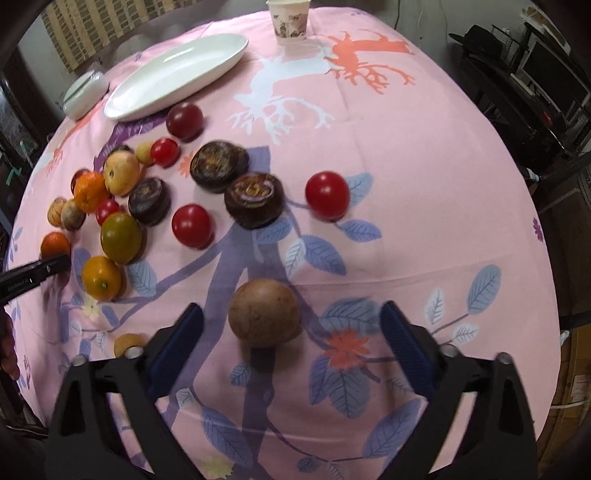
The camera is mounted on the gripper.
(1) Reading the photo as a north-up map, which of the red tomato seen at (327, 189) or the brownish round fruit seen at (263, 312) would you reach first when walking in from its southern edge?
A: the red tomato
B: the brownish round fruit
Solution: B: the brownish round fruit
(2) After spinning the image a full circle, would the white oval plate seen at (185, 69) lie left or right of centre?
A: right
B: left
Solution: B: left
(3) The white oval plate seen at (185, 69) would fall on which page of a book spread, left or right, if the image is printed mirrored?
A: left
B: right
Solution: B: right
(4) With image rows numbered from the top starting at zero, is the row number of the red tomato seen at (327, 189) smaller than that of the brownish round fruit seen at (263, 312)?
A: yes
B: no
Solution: A: yes
